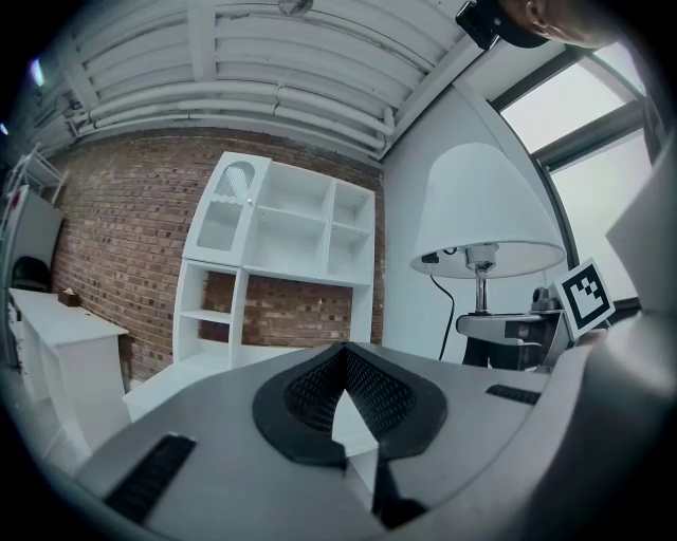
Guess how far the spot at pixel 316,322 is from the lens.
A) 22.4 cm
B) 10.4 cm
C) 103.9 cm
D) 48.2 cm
C)
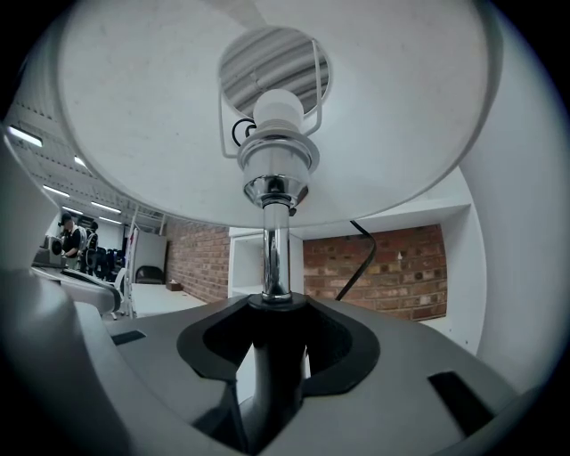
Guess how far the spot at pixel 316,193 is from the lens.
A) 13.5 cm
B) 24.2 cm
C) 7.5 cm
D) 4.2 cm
A)
